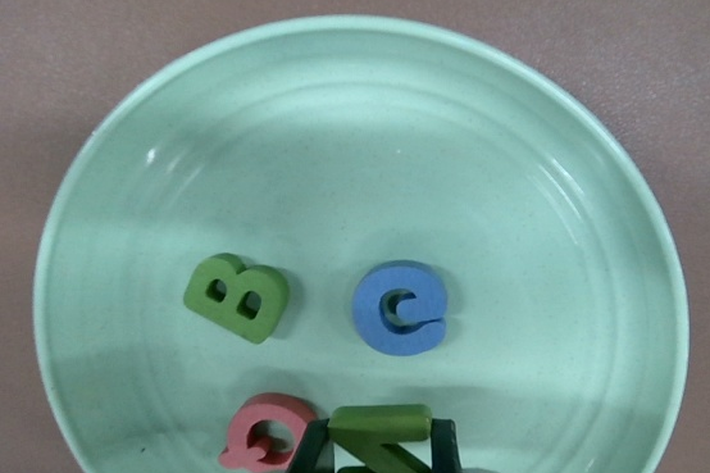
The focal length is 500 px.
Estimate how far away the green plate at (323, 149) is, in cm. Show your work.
True span ≈ 18.5 cm
Edges: (37, 265), (679, 265)
Span in the image = 679 - 37 = 642 px
Distance = focal length * true span / span in the image = 500 * 18.5 / 642 = 14.4 cm
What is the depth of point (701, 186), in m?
0.156
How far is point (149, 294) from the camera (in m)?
0.168
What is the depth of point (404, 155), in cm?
15.4
